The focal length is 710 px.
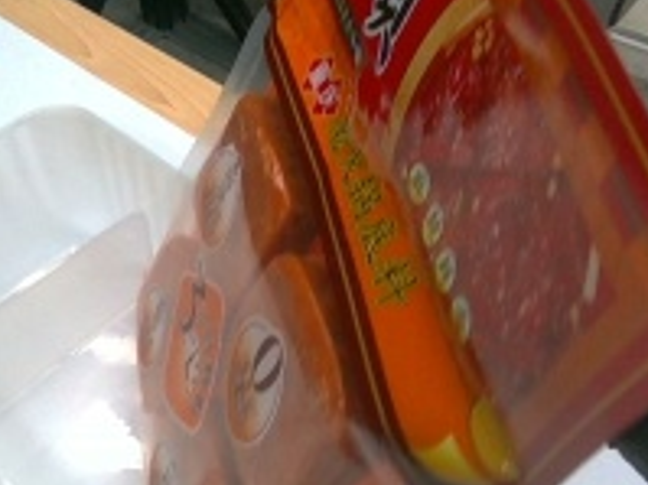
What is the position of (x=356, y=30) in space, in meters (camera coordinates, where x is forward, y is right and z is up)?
(0.187, 0.008, 0.055)

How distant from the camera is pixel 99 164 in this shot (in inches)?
13.25

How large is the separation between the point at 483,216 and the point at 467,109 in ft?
0.070

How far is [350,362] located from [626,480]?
0.212 m

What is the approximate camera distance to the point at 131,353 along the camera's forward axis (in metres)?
0.342

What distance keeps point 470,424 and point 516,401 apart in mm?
13

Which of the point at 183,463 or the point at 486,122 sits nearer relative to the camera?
the point at 486,122

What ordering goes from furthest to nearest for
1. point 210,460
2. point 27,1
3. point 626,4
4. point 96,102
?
point 626,4 > point 27,1 > point 96,102 > point 210,460

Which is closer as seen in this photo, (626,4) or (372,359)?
(372,359)

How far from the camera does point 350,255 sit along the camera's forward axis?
170mm

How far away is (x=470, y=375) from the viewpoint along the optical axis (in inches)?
5.35

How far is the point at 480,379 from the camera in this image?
5.25 inches

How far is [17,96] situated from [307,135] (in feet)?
1.139

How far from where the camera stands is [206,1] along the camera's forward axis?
1.675 metres

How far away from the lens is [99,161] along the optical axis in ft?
1.099

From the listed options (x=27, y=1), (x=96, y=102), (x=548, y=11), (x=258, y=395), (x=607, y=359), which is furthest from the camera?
(x=27, y=1)

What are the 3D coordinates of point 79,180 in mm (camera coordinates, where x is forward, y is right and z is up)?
(352, -126, 32)

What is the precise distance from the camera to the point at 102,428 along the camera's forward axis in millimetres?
317

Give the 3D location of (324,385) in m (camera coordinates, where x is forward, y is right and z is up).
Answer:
(0.168, -0.001, -0.034)

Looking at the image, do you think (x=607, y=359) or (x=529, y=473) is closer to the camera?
(x=607, y=359)

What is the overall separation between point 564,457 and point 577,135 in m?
0.048

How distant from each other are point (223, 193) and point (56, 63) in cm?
32.6

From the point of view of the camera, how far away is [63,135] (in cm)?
33.1
